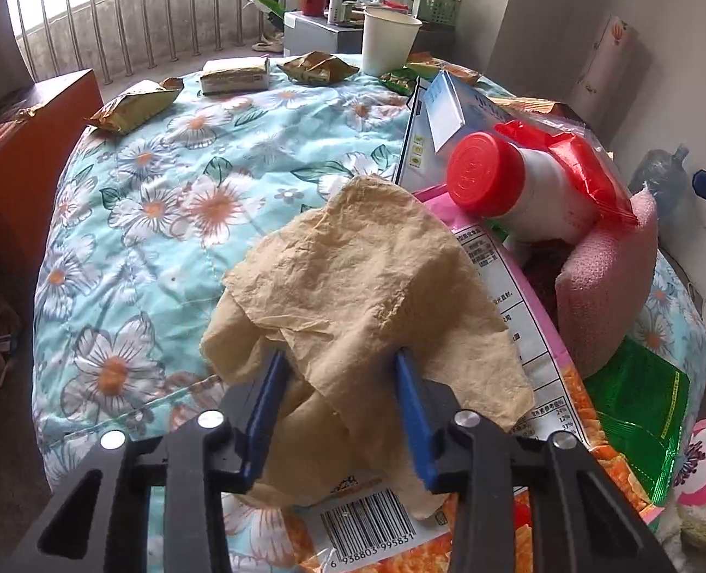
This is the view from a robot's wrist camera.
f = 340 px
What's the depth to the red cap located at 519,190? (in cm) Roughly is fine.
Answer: 14
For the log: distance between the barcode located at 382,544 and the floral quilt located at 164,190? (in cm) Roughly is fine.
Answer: 25
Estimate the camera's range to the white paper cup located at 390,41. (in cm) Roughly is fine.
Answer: 32
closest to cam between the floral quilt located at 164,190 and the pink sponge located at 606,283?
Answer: pink sponge
